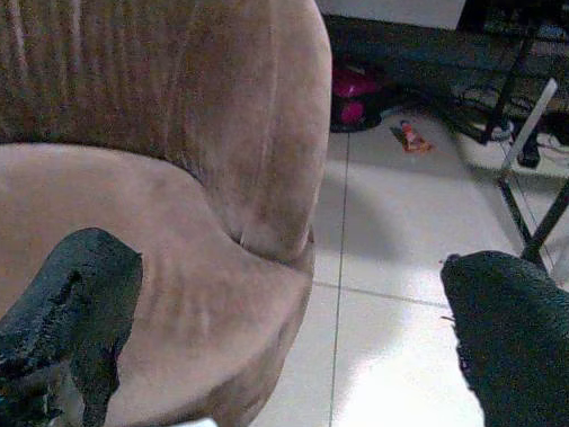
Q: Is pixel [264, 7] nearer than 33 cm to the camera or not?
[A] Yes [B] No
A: B
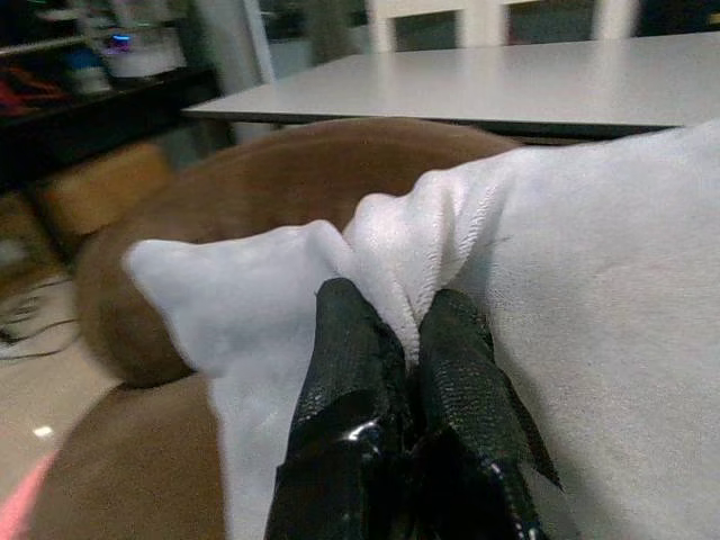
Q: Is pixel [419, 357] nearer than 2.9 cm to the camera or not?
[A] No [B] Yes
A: A
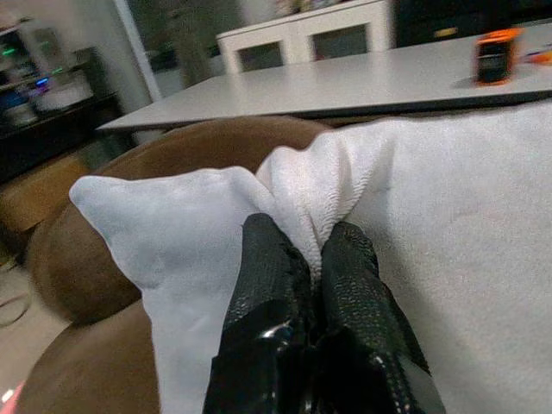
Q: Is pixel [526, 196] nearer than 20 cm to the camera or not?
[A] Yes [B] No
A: A
